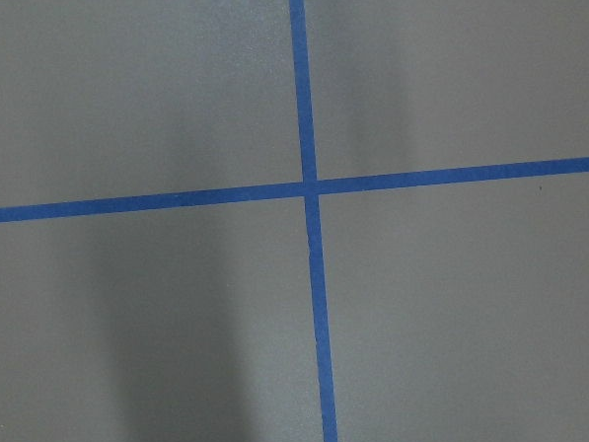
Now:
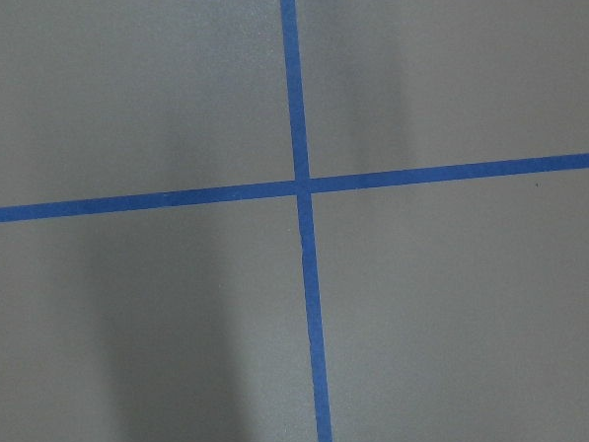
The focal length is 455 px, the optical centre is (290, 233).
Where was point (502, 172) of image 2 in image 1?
[506, 175]
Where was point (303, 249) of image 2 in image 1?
[310, 249]
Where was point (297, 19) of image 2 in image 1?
[306, 24]
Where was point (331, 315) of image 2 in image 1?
[338, 315]
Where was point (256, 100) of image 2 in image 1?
[264, 103]
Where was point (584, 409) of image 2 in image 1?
[586, 410]
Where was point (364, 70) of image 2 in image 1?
[371, 74]
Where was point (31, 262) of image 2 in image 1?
[42, 261]
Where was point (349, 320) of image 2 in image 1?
[355, 320]
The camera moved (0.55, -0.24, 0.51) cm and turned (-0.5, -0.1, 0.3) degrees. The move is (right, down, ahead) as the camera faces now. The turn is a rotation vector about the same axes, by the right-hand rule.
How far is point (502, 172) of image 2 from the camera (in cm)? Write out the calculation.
Same point in image 1: (506, 175)
Lens distortion: small
Corrected for the turn = (506, 175) rotated by (0.5, 0.1, -0.3) degrees = (507, 170)
Parallax in x = 507 - 502 = 5 px, too small to triangulate
Depth ~ 30.8 cm
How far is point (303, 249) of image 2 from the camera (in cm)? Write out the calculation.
Same point in image 1: (310, 249)
Lens distortion: small
Corrected for the turn = (310, 249) rotated by (0.5, 0.1, -0.3) degrees = (311, 245)
Parallax in x = 311 - 303 = 8 px, too small to triangulate
Depth ~ 31.1 cm
